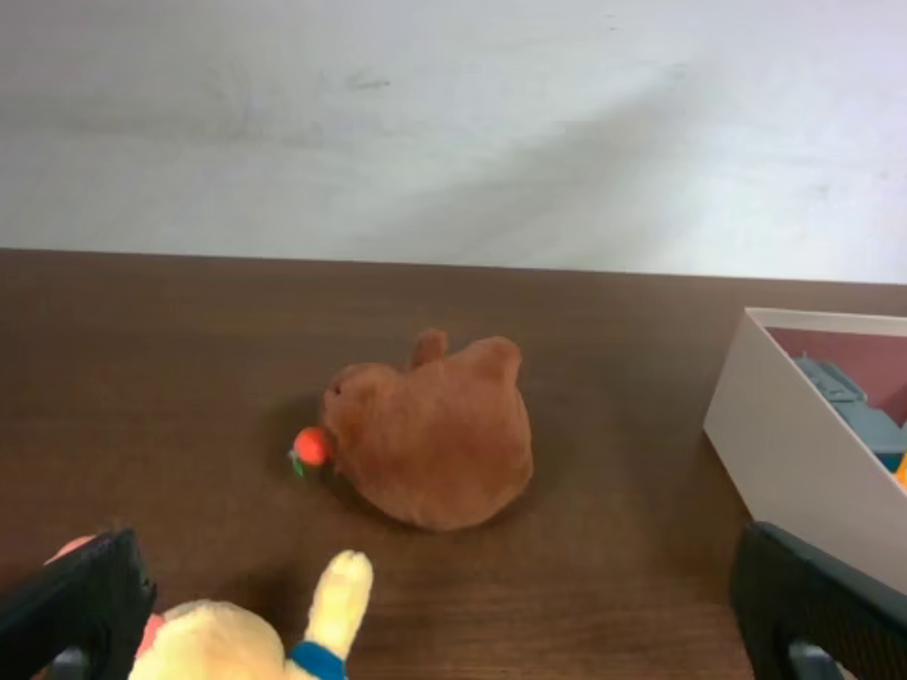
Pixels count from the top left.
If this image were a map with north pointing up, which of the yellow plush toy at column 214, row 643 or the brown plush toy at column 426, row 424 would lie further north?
the brown plush toy
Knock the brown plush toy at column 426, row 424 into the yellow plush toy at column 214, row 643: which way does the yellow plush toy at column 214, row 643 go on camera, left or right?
left
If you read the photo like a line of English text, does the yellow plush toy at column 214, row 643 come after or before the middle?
before
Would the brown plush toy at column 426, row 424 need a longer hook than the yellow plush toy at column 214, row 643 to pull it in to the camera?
yes
